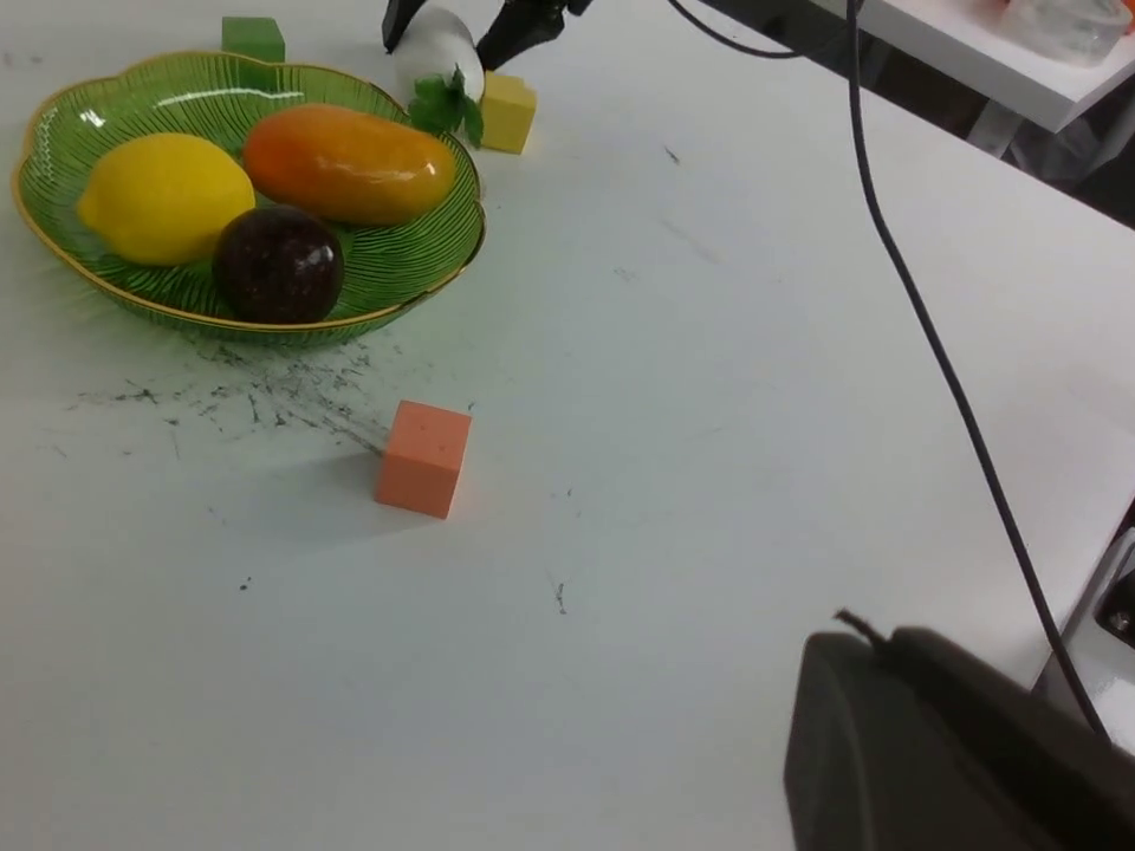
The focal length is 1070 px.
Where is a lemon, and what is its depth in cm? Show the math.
Pixel: (168, 187)
Edges: (114, 252), (212, 143)
Apparent span = sqrt((212 - 114)^2 + (252 - 143)^2) = 147 px
True span: about 7.2 cm
Depth = focal length * true span / apparent span = 1070 * 7.2 / 147 = 52.4 cm
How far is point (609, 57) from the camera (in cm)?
81.6
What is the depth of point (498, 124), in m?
0.679
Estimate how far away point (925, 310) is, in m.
0.654
